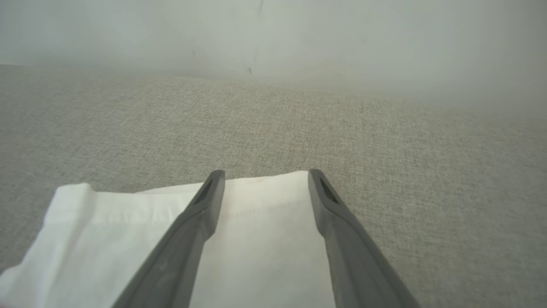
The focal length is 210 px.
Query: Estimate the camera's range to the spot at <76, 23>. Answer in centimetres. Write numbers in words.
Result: Twenty-nine centimetres
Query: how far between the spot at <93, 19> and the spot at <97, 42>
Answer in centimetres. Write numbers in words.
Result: Four centimetres
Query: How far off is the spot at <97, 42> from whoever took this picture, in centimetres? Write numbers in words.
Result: Thirty-one centimetres
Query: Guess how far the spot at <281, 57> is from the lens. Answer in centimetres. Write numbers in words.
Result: Twenty-seven centimetres
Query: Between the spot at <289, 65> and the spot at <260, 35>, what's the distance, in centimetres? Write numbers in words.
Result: Five centimetres
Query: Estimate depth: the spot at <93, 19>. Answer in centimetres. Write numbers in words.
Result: Twenty-eight centimetres
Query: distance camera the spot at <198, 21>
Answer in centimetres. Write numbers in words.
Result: Twenty-six centimetres
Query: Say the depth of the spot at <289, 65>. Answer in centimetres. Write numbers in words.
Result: Twenty-eight centimetres
